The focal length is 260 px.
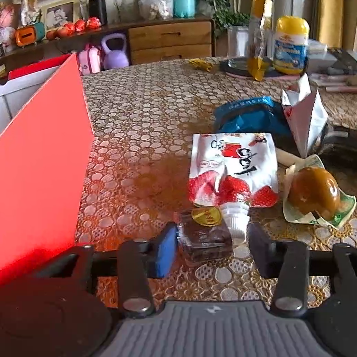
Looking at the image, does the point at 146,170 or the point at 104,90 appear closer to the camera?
the point at 146,170

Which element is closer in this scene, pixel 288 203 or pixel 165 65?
pixel 288 203

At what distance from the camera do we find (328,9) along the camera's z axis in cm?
103.8

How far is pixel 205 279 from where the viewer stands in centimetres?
15.2

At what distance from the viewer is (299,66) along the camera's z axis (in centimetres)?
39.5

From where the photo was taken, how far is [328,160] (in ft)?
0.71

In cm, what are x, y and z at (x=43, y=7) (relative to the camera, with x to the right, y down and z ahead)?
(-101.6, -117.3, 136.1)

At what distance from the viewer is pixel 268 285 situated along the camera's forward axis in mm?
141

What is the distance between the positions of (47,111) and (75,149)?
67 millimetres

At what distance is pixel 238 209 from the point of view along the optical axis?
0.15 meters

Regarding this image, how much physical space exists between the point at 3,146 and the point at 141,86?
1.135 feet

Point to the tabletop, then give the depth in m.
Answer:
(153,129), 0.297 m

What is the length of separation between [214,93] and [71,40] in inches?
59.12

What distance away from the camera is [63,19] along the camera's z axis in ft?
4.72

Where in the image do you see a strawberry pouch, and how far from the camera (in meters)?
(233,164), 0.191 meters

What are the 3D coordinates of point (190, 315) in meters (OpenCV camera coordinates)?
(0.002, 0.035, 0.059)

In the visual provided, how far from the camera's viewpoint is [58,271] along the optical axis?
8.2 centimetres

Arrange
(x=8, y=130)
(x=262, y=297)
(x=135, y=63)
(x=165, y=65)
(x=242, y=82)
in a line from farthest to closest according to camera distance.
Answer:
(x=135, y=63)
(x=165, y=65)
(x=242, y=82)
(x=262, y=297)
(x=8, y=130)

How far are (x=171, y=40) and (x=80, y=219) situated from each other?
1.41 m

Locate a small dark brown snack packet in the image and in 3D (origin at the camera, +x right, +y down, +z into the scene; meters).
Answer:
(205,238), at (0.014, 0.033, 0.138)
